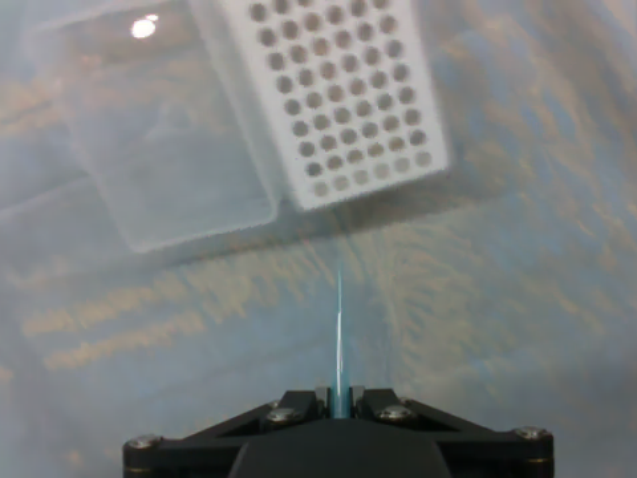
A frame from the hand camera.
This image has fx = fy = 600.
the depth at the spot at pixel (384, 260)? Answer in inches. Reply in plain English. The camera is separated from the spot at pixel (384, 260) by 14.5 inches.
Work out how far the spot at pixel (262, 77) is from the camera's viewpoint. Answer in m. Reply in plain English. The spot at pixel (262, 77) lies at roughly 0.269 metres from the camera.
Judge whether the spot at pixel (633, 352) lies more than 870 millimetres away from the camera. No.
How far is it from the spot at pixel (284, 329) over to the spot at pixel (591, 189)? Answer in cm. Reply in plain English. The actual distance between the spot at pixel (284, 329) and the spot at pixel (591, 189) is close to 20.8 centimetres.
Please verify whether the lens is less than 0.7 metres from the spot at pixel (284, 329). Yes.
